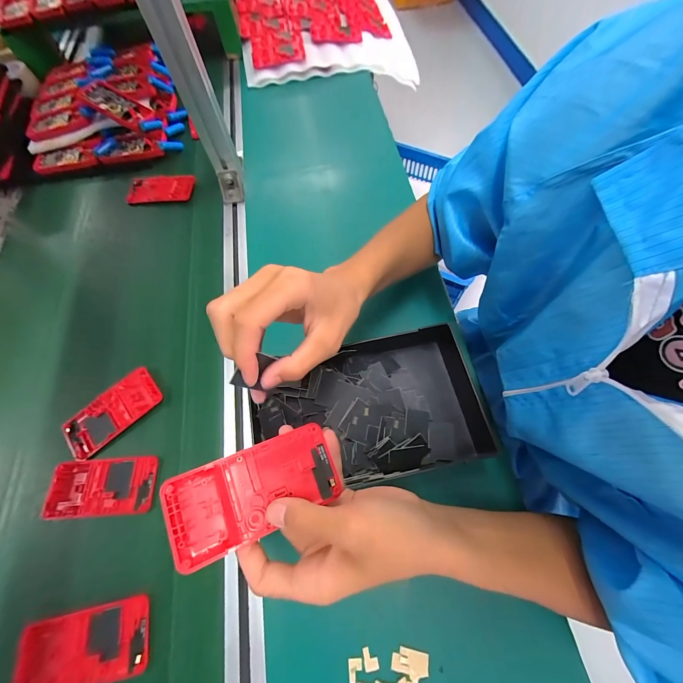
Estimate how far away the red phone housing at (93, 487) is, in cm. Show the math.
Edge pixels: (47, 491), (155, 484)
Actual size ~ 12.8 cm
Size in the image = sqrt((155 - 47)**2 + (491 - 484)**2) = 108 px
Focal length ~ 310 px
Depth = focal length * actual size / size in the image = 310 * 12.8 / 108 = 36.7 cm
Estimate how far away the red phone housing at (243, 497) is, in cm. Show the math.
Edge pixels: (167, 531), (335, 464)
Actual size ~ 13.7 cm
Size in the image = sqrt((335 - 167)**2 + (531 - 464)**2) = 181 px
Depth = focal length * actual size / size in the image = 310 * 13.7 / 181 = 23.5 cm
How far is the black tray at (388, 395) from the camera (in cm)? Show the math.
Edge pixels: (255, 441), (474, 386)
Actual size ~ 26.9 cm
Size in the image = sqrt((474 - 255)**2 + (441 - 386)**2) = 226 px
Depth = focal length * actual size / size in the image = 310 * 26.9 / 226 = 36.9 cm
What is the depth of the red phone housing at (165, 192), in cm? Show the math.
Edge pixels: (128, 191), (194, 187)
Actual size ~ 12.5 cm
Size in the image = sqrt((194 - 128)**2 + (191 - 187)**2) = 66 px
Depth = focal length * actual size / size in the image = 310 * 12.5 / 66 = 58.7 cm
